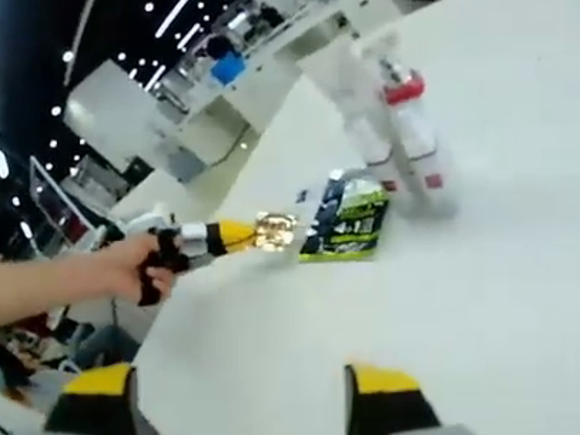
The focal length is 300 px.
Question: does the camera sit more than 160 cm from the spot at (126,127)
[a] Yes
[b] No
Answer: a

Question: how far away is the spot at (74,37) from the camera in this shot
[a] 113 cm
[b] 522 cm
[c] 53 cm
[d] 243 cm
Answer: d

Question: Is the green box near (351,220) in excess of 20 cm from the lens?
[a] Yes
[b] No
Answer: a

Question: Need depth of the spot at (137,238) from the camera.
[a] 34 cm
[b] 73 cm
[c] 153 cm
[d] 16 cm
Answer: a

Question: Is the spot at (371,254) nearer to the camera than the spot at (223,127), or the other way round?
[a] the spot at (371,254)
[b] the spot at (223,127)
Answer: a

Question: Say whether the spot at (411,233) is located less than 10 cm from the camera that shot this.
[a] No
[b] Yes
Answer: a

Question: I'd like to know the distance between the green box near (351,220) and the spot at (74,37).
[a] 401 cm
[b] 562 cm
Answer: a

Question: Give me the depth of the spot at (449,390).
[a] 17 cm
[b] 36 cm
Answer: a

